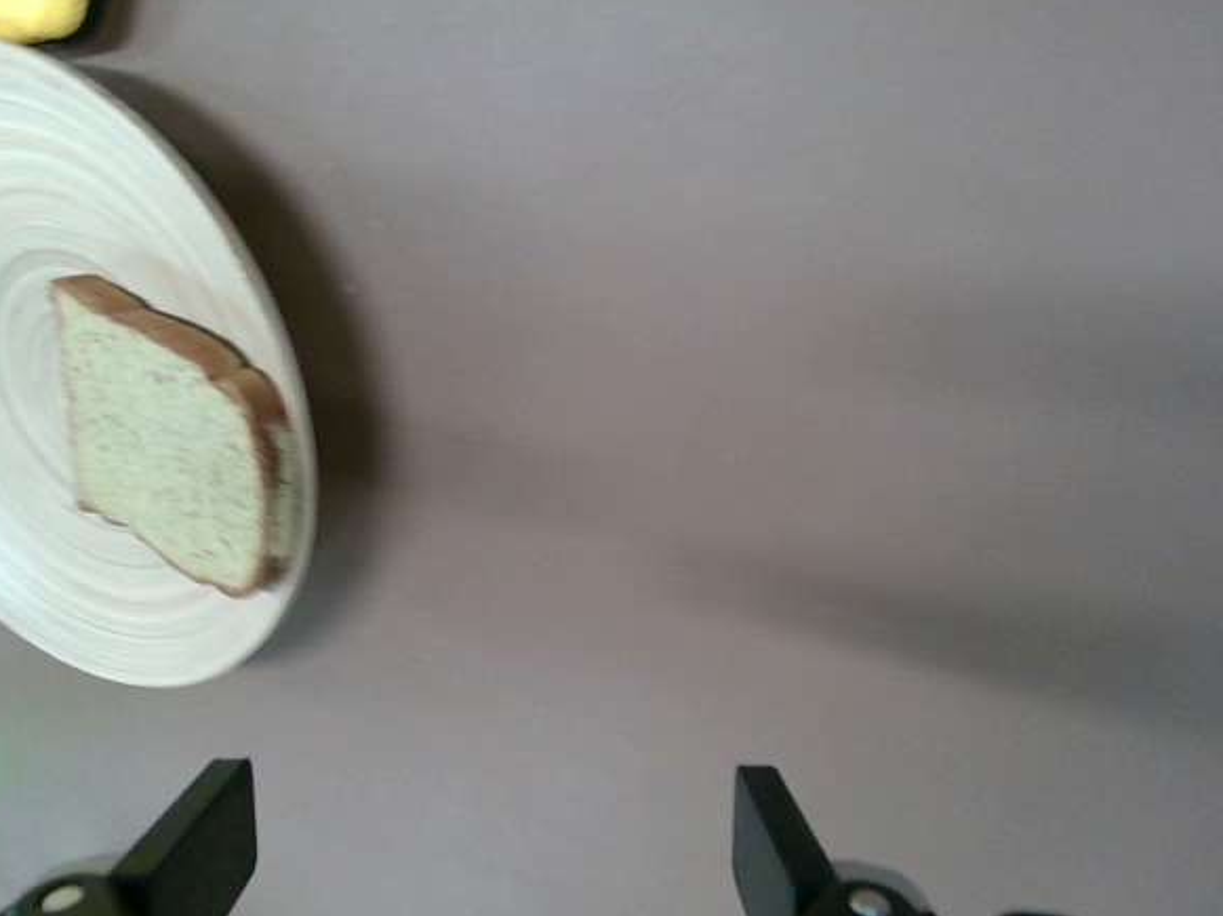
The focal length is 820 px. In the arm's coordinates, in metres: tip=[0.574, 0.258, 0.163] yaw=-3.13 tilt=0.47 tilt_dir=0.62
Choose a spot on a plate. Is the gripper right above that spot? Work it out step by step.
Plate: at (24, 177)
Going straight down, the gripper lands at: (689, 496)
Offset right in the image ≈ -0.282 m
Offset up in the image ≈ 0.114 m
Image right, in the arm's axes = (cos(yaw), sin(yaw)) = (cos(-3.13), sin(-3.13)) = (-1.000, -0.012)
Image up, in the arm's axes = (-sin(yaw), cos(yaw)) = (0.012, -1.000)
Move = offset right × image right + offset up × image up = -0.282 × (-1.000, -0.012) + 0.114 × (0.012, -1.000) = (0.283, -0.111) m
Goal = tip + move = (0.574, 0.258) + (0.283, -0.111) = (0.857, 0.147) m
Distance to move = √(0.283² + (-0.111)²) = 0.304 m
Lined up (within 0.02 m)? 0.304 ≥ 0.02, so no
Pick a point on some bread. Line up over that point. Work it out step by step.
Bread: at (182, 451)
Going straight down, the gripper lands at: (689, 496)
Offset right in the image ≈ -0.199 m
Offset up in the image ≈ 0.009 m
Image right, in the arm's axes = (cos(yaw), sin(yaw)) = (cos(-3.13), sin(-3.13)) = (-1.000, -0.012)
Image up, in the arm's axes = (-sin(yaw), cos(yaw)) = (0.012, -1.000)
Move = offset right × image right + offset up × image up = -0.199 × (-1.000, -0.012) + 0.009 × (0.012, -1.000) = (0.199, -0.007) m
Goal = tip + move = (0.574, 0.258) + (0.199, -0.007) = (0.773, 0.251) m
Distance to move = √(0.199² + (-0.007)²) = 0.199 m
Lined up already (within 0.02 m)? 0.199 ≥ 0.02, so no
